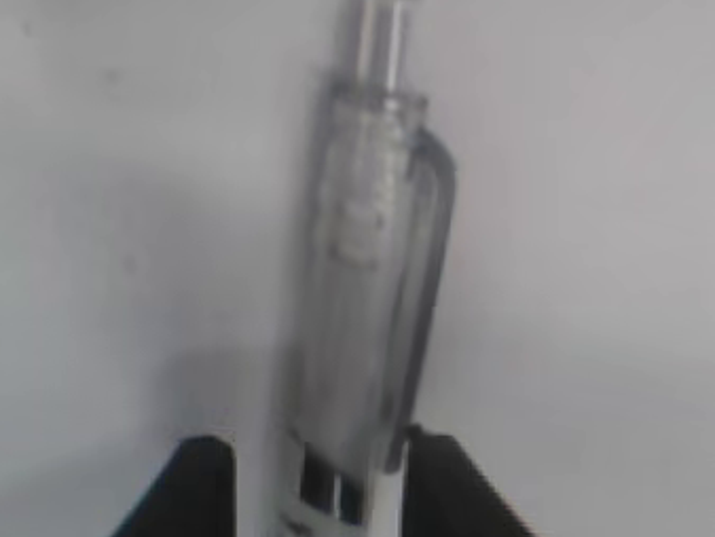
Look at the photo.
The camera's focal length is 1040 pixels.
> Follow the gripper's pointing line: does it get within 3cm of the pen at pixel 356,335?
Yes.
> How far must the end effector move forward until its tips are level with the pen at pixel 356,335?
0.7cm from the fingertips.
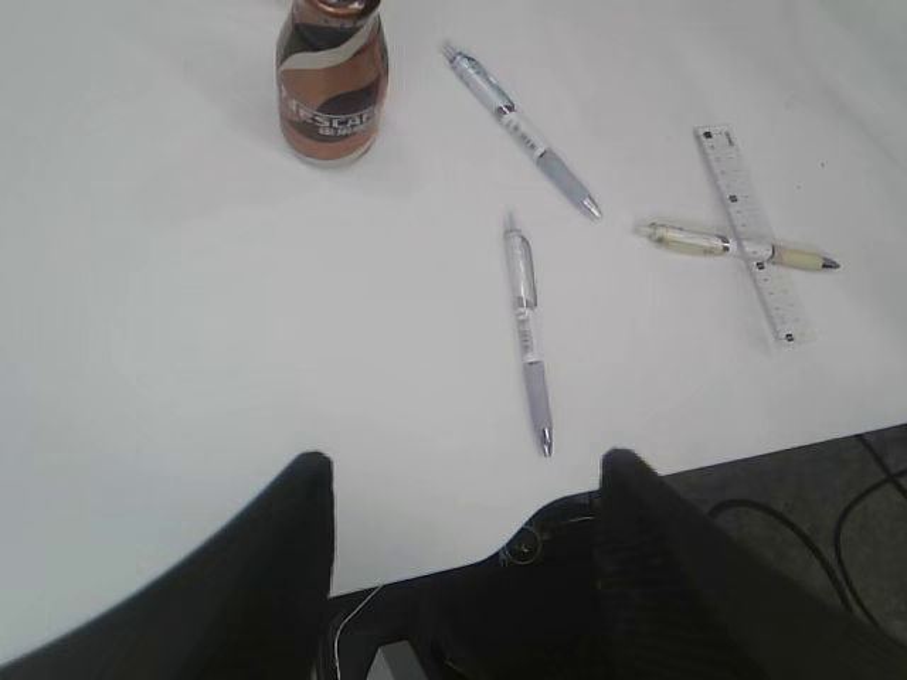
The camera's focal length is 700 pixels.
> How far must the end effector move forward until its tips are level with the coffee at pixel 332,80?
24.8cm from the fingertips.
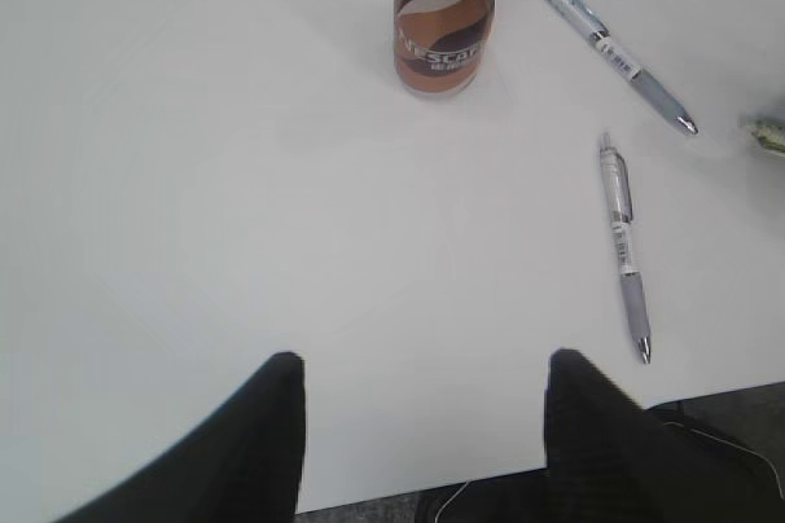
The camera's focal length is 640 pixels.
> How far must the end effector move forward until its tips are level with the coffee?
25.1cm from the fingertips.
